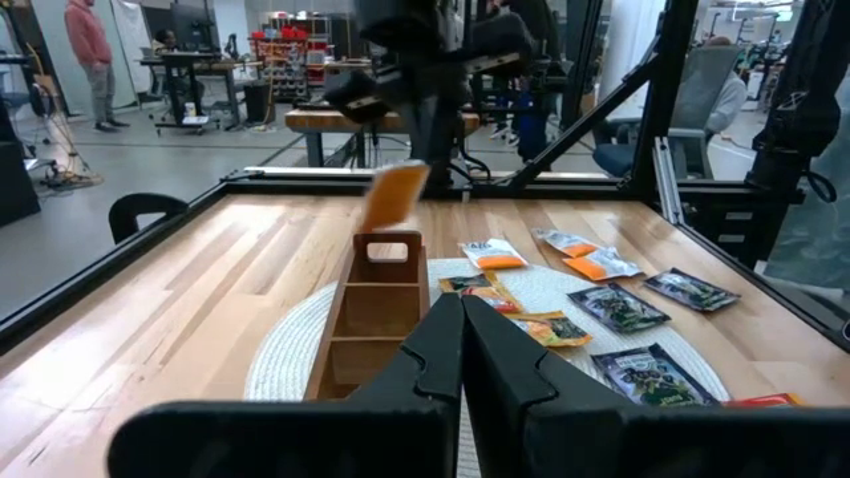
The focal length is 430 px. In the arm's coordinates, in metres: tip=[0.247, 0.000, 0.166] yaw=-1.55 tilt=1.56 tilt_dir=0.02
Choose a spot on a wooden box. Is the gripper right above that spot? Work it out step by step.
Wooden box: pixel (379, 307)
Where the gripper would land: below the picture
Gap right in the picture ~ -0.054 m
Gap up in the picture ~ 0.241 m
Picture right, in the arm's axes = (cos(yaw), sin(yaw)) = (cos(-1.55), sin(-1.55)) = (0.021, -1.000)
Picture up, in the arm's axes = (-sin(yaw), cos(yaw)) = (1.000, 0.021)
Move = gap right * picture right + gap up * picture up = -0.054 * (0.021, -1.000) + 0.241 * (1.000, 0.021) = (0.240, 0.059) m
Goal = tip + move = (0.247, 0.000) + (0.240, 0.059) = (0.487, 0.059) m
Distance to move = sqrt(0.240**2 + 0.059**2) = 0.247 m
Lined up (within 0.02 m)? 0.247 >= 0.02, so no
